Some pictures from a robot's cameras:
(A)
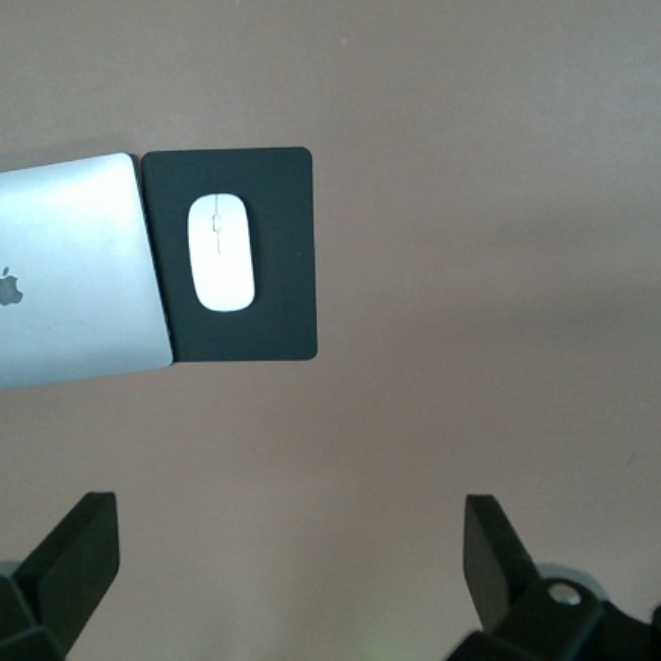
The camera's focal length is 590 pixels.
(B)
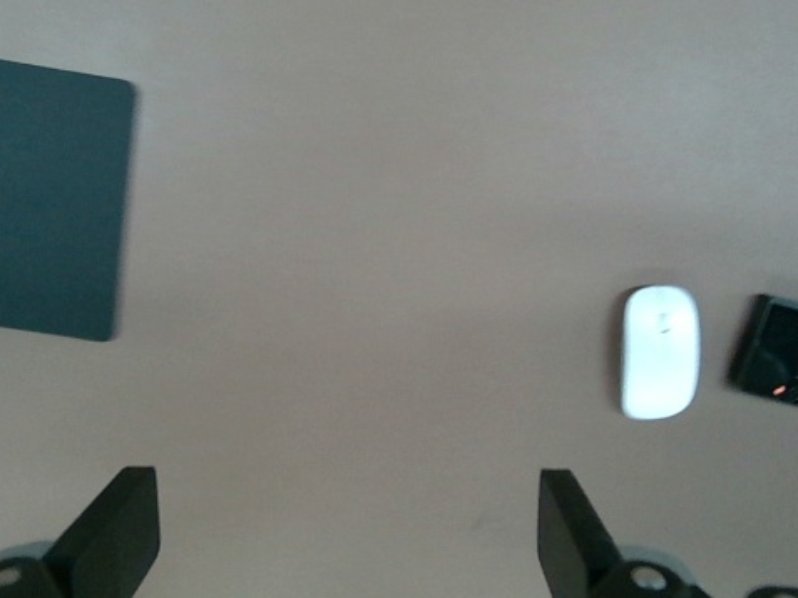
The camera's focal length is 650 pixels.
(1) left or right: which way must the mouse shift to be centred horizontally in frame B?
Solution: Left
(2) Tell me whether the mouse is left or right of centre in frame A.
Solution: Left
